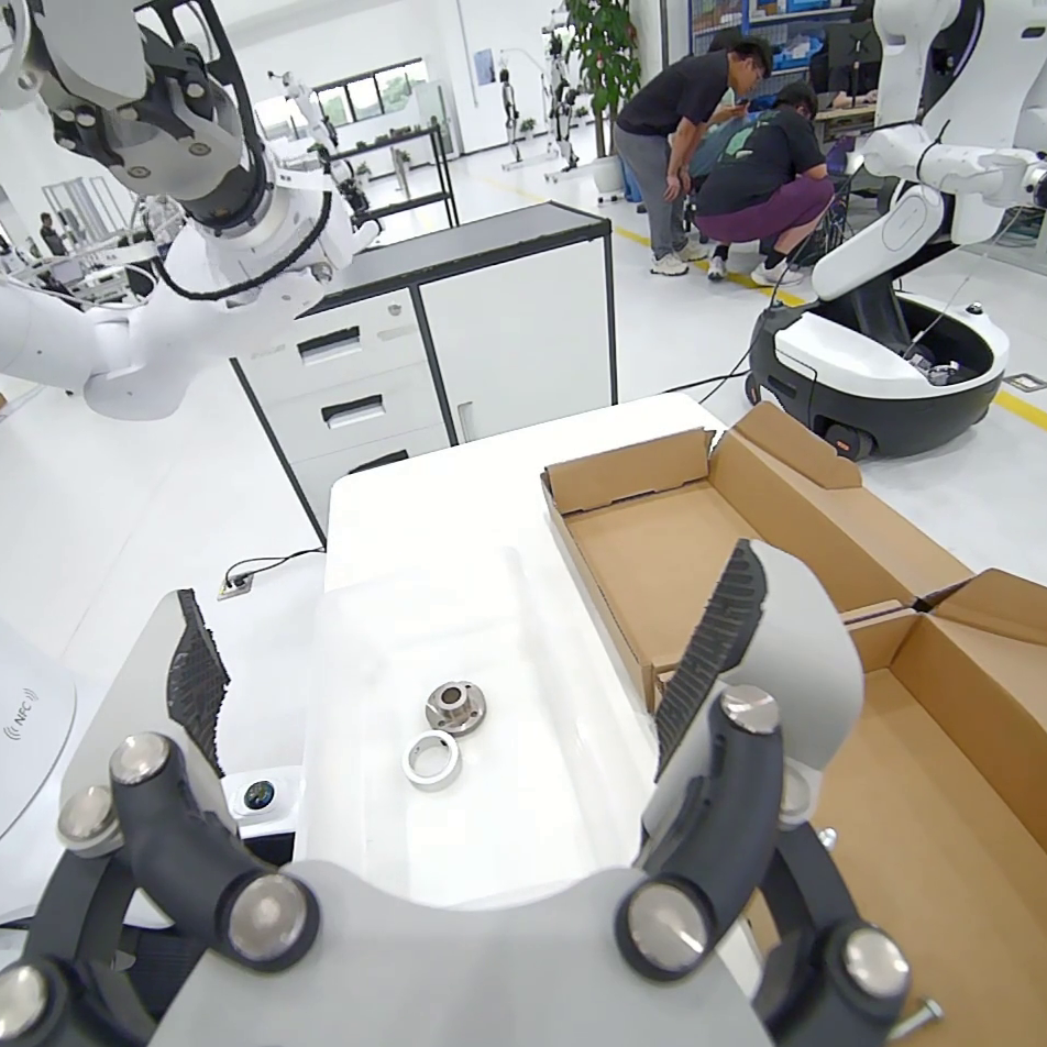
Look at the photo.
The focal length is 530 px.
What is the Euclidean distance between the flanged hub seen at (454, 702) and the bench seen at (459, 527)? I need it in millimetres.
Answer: Approximately 281mm
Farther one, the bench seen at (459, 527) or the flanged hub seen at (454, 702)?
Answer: The bench
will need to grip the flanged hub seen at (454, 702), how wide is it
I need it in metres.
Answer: Approximately 0.052m
